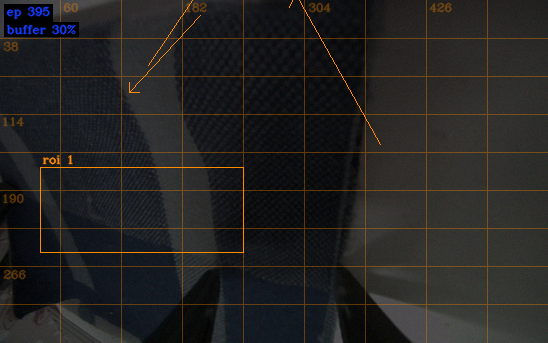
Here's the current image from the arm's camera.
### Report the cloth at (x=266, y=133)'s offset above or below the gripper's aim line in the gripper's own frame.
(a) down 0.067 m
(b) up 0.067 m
(b)

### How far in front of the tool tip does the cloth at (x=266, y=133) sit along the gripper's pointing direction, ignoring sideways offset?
0.007 m.

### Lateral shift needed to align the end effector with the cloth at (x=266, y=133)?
Left 0.003 m.

